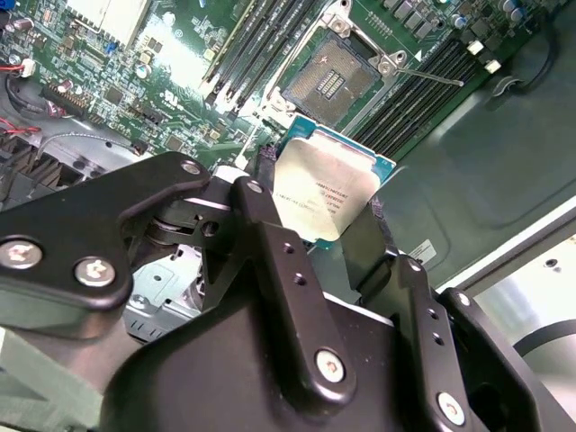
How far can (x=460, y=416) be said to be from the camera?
0.067m

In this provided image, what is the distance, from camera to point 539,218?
164mm

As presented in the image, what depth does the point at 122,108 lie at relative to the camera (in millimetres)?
291

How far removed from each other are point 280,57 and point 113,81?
0.133 m

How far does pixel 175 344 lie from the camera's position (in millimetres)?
61

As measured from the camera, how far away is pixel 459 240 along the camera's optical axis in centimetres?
21.1

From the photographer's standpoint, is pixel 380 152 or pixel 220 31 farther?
pixel 380 152

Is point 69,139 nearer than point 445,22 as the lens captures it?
No

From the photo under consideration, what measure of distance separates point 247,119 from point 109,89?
0.367 feet

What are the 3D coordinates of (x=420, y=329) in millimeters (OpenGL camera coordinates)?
(33, -28, -87)

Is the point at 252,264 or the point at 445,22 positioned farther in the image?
the point at 445,22

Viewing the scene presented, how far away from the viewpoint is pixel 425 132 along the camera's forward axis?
0.295 m

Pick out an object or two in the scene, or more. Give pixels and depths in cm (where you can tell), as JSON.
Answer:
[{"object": "thin wire lever", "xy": [433, 77]}, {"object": "cpu", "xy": [327, 190], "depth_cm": 14.8}]

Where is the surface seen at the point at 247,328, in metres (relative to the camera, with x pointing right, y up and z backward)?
(-0.008, -0.023, -0.071)

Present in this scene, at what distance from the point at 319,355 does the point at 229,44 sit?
25.1cm

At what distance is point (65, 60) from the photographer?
0.270 meters

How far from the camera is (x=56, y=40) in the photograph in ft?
0.859

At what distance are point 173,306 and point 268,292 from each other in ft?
0.849
